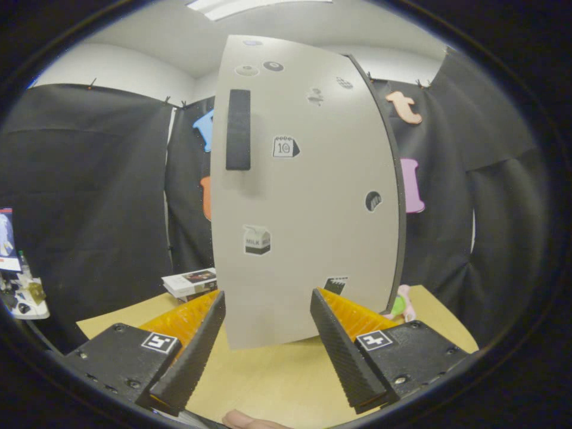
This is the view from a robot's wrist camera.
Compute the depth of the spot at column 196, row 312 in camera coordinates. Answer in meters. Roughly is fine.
0.11m
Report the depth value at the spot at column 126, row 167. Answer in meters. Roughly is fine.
0.74m
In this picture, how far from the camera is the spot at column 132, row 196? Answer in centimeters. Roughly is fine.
79cm
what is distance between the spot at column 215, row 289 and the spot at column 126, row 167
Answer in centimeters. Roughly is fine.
88cm
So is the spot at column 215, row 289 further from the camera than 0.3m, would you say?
Yes
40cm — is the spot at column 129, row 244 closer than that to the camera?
No
